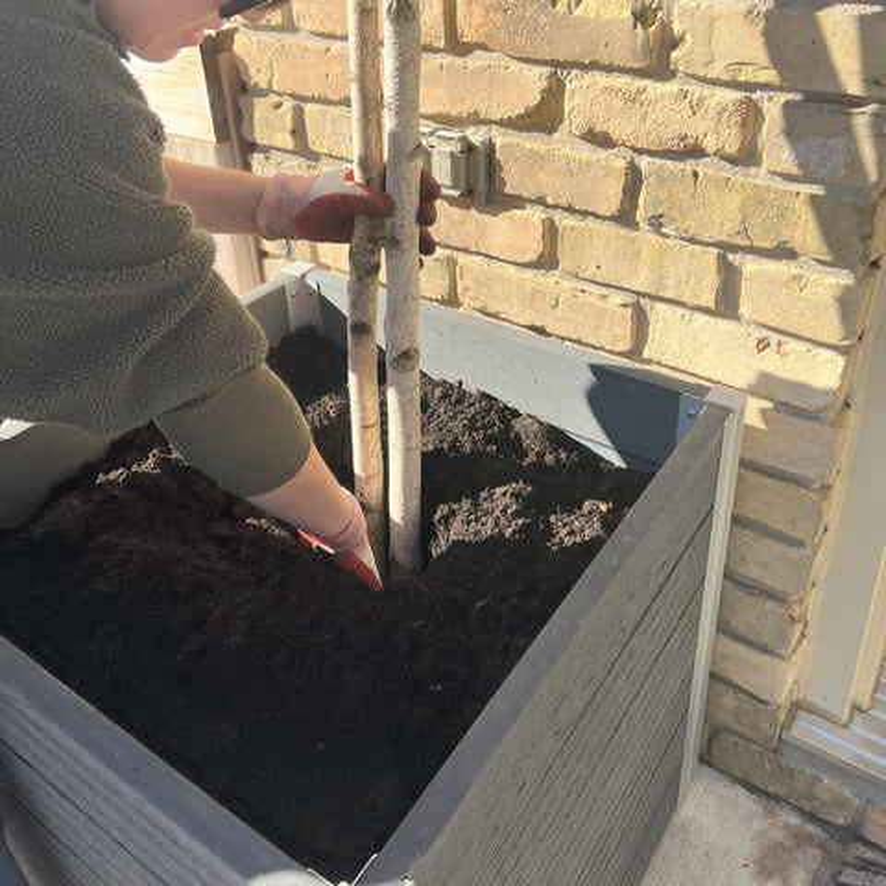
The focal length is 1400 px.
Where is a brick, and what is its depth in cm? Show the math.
Position in the image: (744, 357)
Edge pixels: (648, 325), (840, 386)
Apparent size = sqrt((840 - 648)**2 + (386 - 325)**2) = 201 px
Physical size ~ 20.3 cm
Depth = focal length * physical size / apparent size = 1400 * 20.3 / 201 = 141.4 cm
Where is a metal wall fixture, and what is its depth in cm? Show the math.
Position in the image: (456, 161)
Edge pixels: (423, 126), (488, 198)
Apparent size = sqrt((488 - 423)**2 + (198 - 126)**2) = 97 px
Physical size ~ 10.3 cm
Depth = focal length * physical size / apparent size = 1400 * 10.3 / 97 = 148.7 cm
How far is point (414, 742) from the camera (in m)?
1.231
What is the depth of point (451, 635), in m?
1.324
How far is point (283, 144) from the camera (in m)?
1.663
